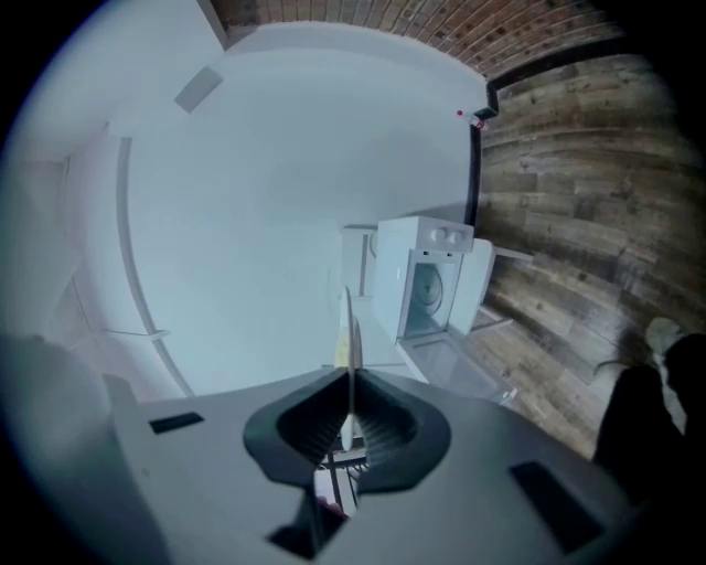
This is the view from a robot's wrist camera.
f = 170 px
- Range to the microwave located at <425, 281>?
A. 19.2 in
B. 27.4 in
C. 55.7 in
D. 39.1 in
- B
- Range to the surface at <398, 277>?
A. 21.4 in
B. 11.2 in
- A
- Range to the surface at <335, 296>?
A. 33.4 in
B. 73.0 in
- A
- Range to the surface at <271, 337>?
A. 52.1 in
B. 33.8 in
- B
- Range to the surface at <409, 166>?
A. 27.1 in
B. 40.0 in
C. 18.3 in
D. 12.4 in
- A
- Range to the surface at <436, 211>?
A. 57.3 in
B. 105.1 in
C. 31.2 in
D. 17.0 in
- C
